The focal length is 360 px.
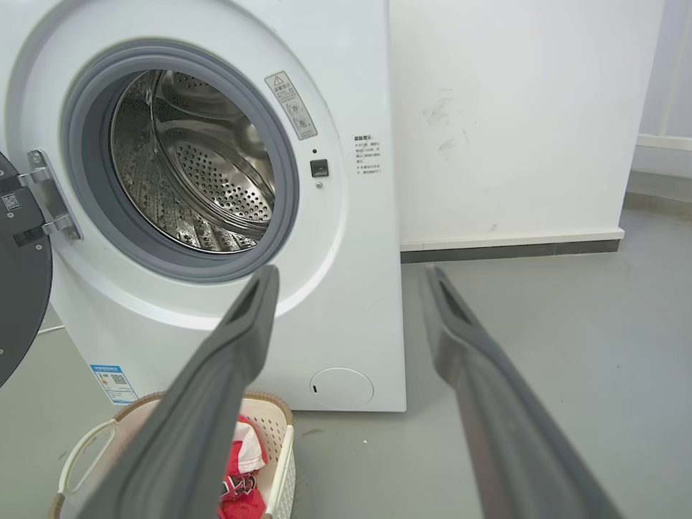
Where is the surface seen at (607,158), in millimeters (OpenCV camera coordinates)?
(726, -282, 978)

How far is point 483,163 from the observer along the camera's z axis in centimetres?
101.5

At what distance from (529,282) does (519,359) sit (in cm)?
32.4

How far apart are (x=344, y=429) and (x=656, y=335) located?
72.4 centimetres

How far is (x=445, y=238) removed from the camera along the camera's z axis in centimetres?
113.8

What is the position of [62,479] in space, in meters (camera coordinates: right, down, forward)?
(-0.379, 0.294, 0.454)

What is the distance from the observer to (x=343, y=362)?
1.992ft

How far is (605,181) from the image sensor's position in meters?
1.007

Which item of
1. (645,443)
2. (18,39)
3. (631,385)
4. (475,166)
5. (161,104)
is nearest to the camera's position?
(18,39)

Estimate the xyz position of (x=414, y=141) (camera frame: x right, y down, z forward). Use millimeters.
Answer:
(193, -336, 1009)

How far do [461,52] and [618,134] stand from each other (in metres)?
0.484

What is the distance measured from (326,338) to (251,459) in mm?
221

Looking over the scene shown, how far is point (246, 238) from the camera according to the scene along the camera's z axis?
2.993 feet

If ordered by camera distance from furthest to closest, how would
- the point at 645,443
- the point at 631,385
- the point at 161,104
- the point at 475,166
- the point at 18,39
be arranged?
the point at 475,166 → the point at 161,104 → the point at 631,385 → the point at 645,443 → the point at 18,39

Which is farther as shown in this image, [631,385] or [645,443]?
[631,385]

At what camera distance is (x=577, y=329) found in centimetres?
83.5

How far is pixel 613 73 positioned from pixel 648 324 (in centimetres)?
62.6

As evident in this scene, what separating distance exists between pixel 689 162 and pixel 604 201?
0.733 metres

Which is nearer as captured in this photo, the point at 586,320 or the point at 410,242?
the point at 586,320

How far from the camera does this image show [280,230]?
51.5cm

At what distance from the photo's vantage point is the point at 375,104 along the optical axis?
403 mm

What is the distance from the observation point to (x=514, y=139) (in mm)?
976

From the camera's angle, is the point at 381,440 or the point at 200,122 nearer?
the point at 381,440
